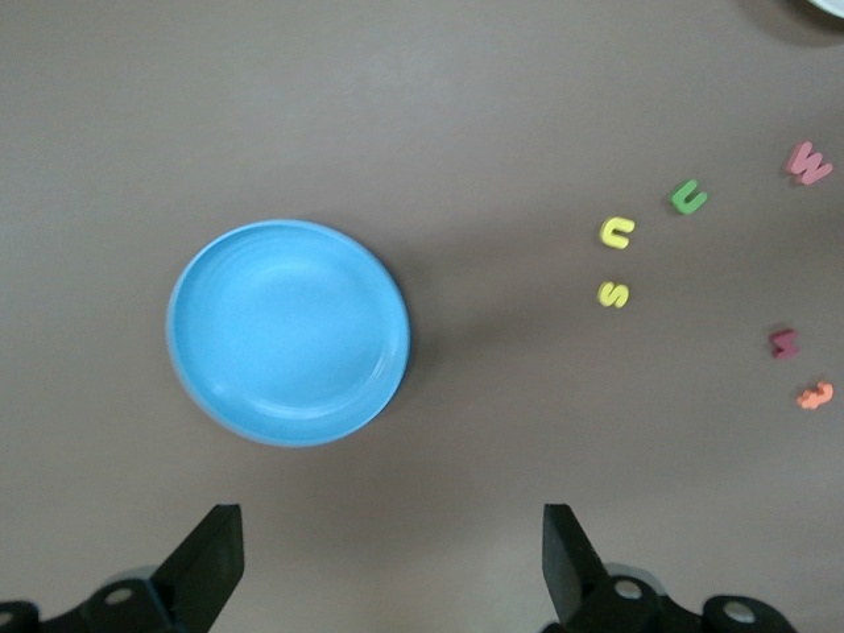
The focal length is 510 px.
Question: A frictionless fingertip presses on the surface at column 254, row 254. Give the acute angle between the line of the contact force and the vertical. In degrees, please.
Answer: 17

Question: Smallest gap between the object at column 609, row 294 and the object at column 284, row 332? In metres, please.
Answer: 0.167

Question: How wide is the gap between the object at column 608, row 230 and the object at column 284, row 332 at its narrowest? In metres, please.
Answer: 0.174

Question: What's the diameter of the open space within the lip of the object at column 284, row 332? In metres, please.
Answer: 0.188

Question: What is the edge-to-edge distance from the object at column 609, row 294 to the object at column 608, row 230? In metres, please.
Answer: 0.031

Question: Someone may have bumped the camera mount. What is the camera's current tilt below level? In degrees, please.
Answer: 74

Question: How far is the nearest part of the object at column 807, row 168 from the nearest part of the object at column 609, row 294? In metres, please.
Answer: 0.159

